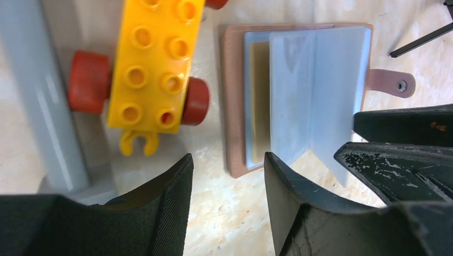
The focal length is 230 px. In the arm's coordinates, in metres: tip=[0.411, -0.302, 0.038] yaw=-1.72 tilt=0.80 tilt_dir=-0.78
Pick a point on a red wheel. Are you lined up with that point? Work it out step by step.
Red wheel: at (90, 70)
Spot straight below the gripper: (217, 150)
Error right in the image ≈ -0.071 m
Error up in the image ≈ 0.055 m
Image right, in the arm's axes = (cos(yaw), sin(yaw)) = (cos(-1.72), sin(-1.72)) = (-0.149, -0.989)
Image up, in the arm's axes = (-sin(yaw), cos(yaw)) = (0.989, -0.149)
Move = error right × image right + error up × image up = -0.071 × (-0.149, -0.989) + 0.055 × (0.989, -0.149) = (0.065, 0.062) m
New position = tip + move = (0.411, -0.302) + (0.065, 0.062) = (0.476, -0.240) m
Length of the move = √(0.065² + 0.062²) = 0.090 m
Lined up (within 0.02 m)? 0.090 ≥ 0.02, so no
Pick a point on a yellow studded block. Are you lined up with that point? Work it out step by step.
Yellow studded block: at (161, 21)
Spot straight below the gripper: (217, 150)
Error right in the image ≈ -0.044 m
Error up in the image ≈ 0.075 m
Image right, in the arm's axes = (cos(yaw), sin(yaw)) = (cos(-1.72), sin(-1.72)) = (-0.149, -0.989)
Image up, in the arm's axes = (-sin(yaw), cos(yaw)) = (0.989, -0.149)
Move = error right × image right + error up × image up = -0.044 × (-0.149, -0.989) + 0.075 × (0.989, -0.149) = (0.081, 0.032) m
New position = tip + move = (0.411, -0.302) + (0.081, 0.032) = (0.492, -0.270) m
Length of the move = √(0.081² + 0.032²) = 0.087 m
Lined up (within 0.02 m)? 0.087 ≥ 0.02, so no
